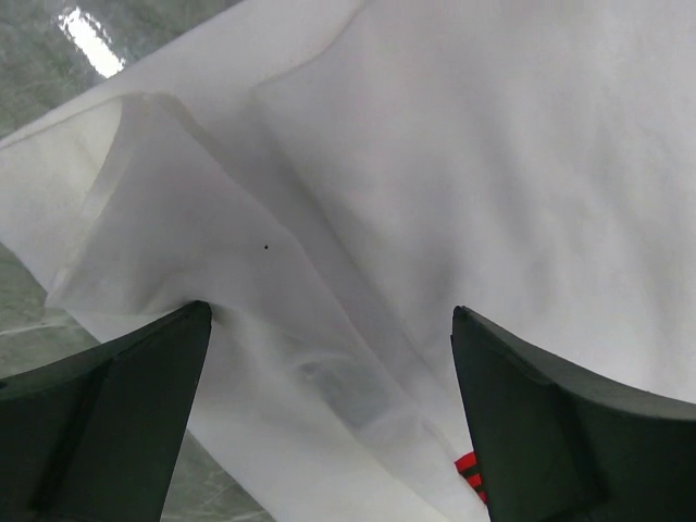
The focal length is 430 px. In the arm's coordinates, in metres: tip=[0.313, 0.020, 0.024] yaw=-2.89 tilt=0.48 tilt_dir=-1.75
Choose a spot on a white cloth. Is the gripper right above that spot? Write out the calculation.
White cloth: pixel (426, 158)
Spot straight below the gripper: (323, 294)
Error right in the image ≈ 0.037 m
Error up in the image ≈ 0.050 m
Image right, in the arm's axes = (cos(yaw), sin(yaw)) = (cos(-2.89), sin(-2.89)) = (-0.969, -0.249)
Image up, in the arm's axes = (-sin(yaw), cos(yaw)) = (0.249, -0.969)
Move = error right × image right + error up × image up = 0.037 × (-0.969, -0.249) + 0.050 × (0.249, -0.969) = (-0.023, -0.058) m
Target = tip + move = (0.313, 0.020) + (-0.023, -0.058) = (0.290, -0.038) m
Distance to move = √((-0.023)² + (-0.058)²) = 0.062 m
Lined up (within 0.02 m)? 0.062 ≥ 0.02, so no
